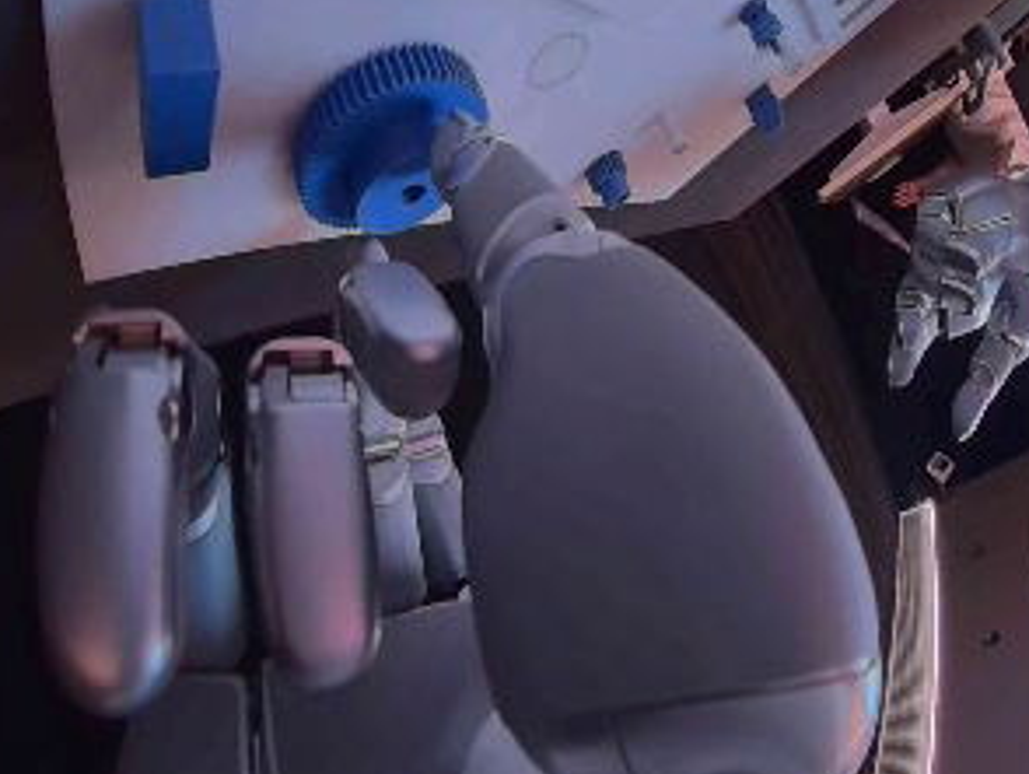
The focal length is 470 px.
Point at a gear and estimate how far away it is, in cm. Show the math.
Location: (386, 127)
Endpoints: (336, 226), (431, 43)
Size in the image = sqrt((431 - 336)^2 + (226 - 43)^2) = 206 px
Physical size: about 5.4 cm
Distance = focal length * physical size / size in the image = 470 * 5.4 / 206 = 12.3 cm
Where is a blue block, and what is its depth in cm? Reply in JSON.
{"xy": [180, 64], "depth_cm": 6.0}
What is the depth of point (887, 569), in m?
1.806
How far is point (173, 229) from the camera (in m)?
0.131
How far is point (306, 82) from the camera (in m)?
0.111
